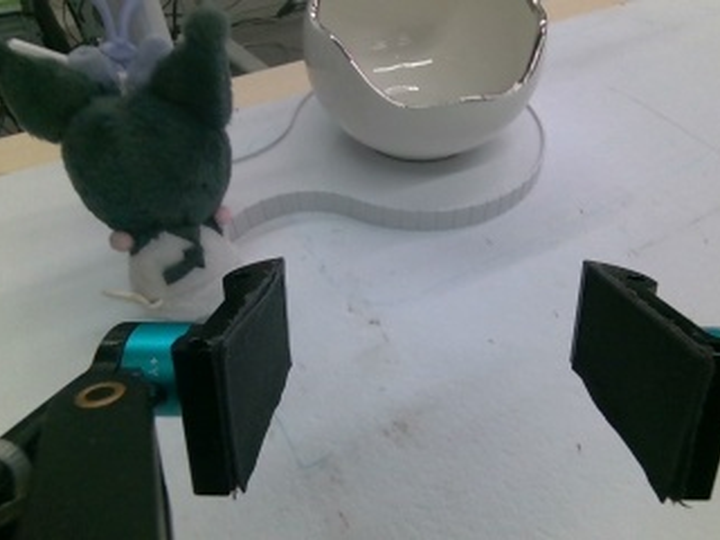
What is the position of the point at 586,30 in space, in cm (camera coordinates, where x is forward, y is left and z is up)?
(43.9, -21.0, 22.2)

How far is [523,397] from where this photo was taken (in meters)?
0.212

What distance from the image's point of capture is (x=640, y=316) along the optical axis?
81 mm

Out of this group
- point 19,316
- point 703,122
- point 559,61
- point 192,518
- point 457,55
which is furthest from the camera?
point 559,61

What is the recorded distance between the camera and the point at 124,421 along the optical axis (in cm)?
6.2

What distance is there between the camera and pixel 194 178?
0.196 m

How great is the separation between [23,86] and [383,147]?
16.5 centimetres

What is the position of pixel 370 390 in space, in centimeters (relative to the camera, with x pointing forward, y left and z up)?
(21.7, -0.5, -5.3)

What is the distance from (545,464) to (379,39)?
26.2cm

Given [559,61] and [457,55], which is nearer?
[457,55]

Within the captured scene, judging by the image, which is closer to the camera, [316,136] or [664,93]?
[316,136]

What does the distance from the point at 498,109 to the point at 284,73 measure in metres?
0.243

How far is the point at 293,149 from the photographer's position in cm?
30.8

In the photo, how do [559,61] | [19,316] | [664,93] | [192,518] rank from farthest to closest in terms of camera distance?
[559,61], [664,93], [19,316], [192,518]

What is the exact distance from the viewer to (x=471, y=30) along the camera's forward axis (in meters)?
0.303

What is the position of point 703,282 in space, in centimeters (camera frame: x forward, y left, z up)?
(25.1, -18.4, -0.7)

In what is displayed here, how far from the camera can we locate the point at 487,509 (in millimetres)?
184

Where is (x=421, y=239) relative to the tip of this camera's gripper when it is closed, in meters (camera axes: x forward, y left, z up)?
(0.161, -0.020, 0.025)

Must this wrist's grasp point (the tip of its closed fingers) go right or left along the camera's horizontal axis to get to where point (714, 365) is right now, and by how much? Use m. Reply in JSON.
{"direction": "right", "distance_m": 0.035}

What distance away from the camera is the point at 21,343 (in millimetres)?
239

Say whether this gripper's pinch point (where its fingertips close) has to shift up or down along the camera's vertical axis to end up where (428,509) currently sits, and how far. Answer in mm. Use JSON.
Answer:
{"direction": "down", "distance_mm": 84}

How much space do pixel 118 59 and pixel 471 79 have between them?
200 mm

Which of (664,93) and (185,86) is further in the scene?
(664,93)

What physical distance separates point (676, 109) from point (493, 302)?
0.247 meters

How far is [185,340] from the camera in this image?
75mm

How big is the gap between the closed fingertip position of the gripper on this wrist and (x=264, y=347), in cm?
4.1

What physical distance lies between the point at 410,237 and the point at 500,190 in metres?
0.060
